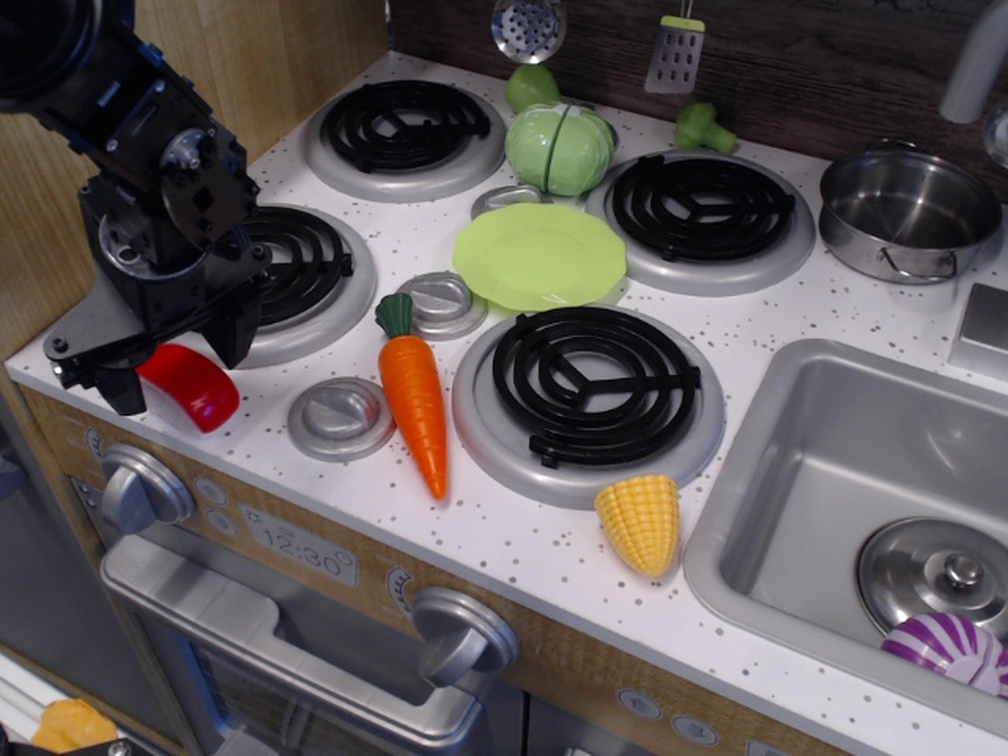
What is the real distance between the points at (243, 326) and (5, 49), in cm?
21.8
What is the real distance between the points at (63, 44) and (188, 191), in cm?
9.2
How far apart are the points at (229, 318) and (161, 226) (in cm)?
9.8
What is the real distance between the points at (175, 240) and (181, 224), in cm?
2.2
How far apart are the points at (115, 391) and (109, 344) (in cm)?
2.9
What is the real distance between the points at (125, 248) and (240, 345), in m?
0.10
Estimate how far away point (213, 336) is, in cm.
46.7
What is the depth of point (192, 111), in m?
0.30
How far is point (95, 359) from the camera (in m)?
0.40
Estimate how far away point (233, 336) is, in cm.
44.0
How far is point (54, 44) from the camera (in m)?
0.23
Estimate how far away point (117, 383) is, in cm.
40.3
